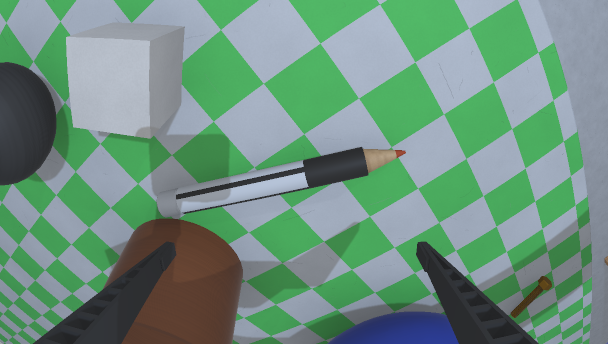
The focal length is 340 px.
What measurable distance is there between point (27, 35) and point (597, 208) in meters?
2.246

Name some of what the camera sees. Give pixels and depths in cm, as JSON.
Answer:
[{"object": "marker", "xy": [274, 180], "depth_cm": 17.5}, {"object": "block", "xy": [125, 77], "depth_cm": 11.9}, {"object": "mug", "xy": [182, 309], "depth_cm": 15.6}, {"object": "bolt", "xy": [532, 295], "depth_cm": 24.9}, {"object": "ball", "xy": [3, 123], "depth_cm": 11.5}]

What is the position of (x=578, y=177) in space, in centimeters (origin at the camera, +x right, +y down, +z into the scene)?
(19.8, 0.7, 19.3)

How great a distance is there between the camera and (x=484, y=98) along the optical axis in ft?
0.541

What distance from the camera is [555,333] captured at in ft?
1.026

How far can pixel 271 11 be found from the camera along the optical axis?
0.145 meters

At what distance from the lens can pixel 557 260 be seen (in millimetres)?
237

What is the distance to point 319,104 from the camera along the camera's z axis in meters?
0.168

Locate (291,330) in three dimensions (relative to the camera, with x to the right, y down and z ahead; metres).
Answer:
(-0.011, 0.134, 0.269)

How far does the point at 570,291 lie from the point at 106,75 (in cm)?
41.9

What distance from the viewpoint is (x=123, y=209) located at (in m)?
0.204

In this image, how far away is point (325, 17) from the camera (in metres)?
0.146

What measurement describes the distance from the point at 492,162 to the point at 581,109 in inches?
58.00

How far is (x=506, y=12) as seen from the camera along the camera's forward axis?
140 mm

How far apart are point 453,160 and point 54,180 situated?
0.259 meters
